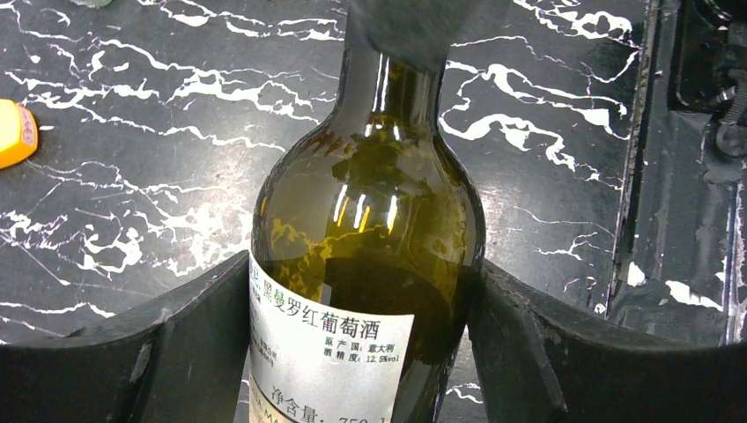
Q1. Suppose the white label at (328, 352) and the small yellow block at (19, 134) were aligned directly in front of the lens, one behind the other. Which would hide the other, the small yellow block at (19, 134) or the white label at (328, 352)?
A1. The white label

Q2. Sweeping a ruler's edge top-to-bottom across the picture, which object does it meet first, the wine bottle at (369, 228) or the small yellow block at (19, 134)?
A2. The small yellow block

Q3. One statement says the small yellow block at (19, 134) is right of the image centre; another says it is left. Which should be rejected, the first or the second?
A3. The first

Q4. Suppose you tipped the photo onto its side so its top edge faced right. Which of the white label at (328, 352) or the wine bottle at (369, 228) would sit nearer the right edge?
A4. The wine bottle

Q5. If the photo were cut along a vertical line running between the wine bottle at (369, 228) and the small yellow block at (19, 134), which piece would hold the wine bottle at (369, 228), the left or right one?
A5. Right

Q6. Which of the white label at (328, 352) or the small yellow block at (19, 134) leaves more empty space between itself and the top of the image?
A6. The white label

